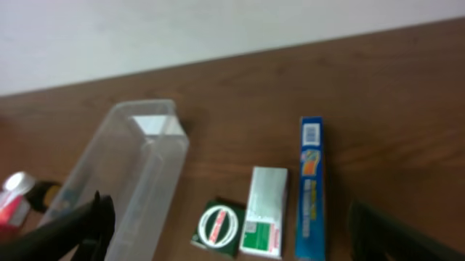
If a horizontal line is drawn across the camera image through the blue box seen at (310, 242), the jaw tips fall above it.
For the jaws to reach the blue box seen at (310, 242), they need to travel 2.9 in right, 4.5 in down and 3.2 in forward.
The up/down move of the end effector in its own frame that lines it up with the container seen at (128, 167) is 7.3 in down.
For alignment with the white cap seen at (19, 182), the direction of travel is left.
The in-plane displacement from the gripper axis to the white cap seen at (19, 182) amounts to 12.6 in left and 5.9 in down.
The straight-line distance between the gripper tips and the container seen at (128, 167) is 16.2 in.
